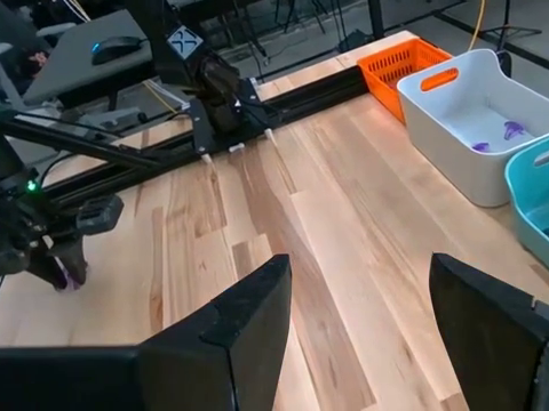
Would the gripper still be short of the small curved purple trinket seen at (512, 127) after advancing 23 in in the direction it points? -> no
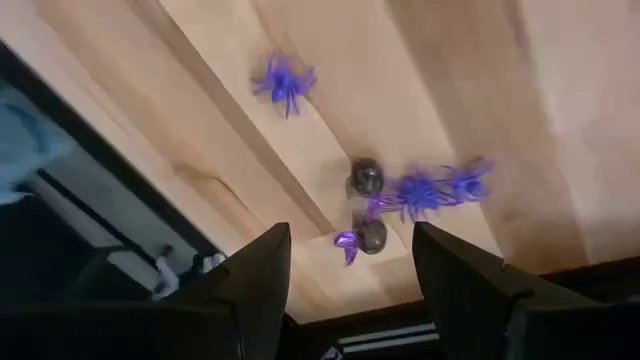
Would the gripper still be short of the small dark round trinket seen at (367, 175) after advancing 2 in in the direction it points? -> yes
